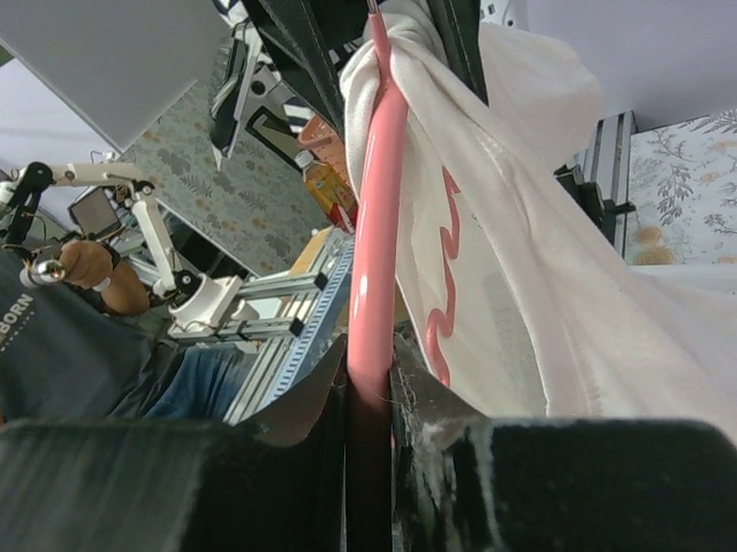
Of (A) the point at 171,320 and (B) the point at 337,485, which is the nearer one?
(B) the point at 337,485

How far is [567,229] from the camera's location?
15.8 cm

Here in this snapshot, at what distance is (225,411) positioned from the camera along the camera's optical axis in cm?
108.5

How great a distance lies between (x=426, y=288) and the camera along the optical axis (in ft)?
0.605

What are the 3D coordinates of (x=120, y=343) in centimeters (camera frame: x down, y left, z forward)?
(14.2, 57.6, 102.1)

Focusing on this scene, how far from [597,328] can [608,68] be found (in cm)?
66.5

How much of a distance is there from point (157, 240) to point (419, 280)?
0.884 m

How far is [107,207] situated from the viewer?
2379 millimetres

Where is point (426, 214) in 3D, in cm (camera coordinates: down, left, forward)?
(-2.6, -2.1, 17.5)

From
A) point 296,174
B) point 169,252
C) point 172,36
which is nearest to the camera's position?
point 169,252

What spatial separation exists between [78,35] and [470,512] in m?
2.301

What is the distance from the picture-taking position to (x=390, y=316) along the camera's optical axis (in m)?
0.114

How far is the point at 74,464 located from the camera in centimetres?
3.2

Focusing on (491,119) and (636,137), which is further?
(636,137)

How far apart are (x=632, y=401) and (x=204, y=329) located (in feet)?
2.957

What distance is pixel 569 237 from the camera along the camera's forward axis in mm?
157

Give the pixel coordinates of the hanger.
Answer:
[377, 230]

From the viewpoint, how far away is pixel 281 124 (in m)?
2.117
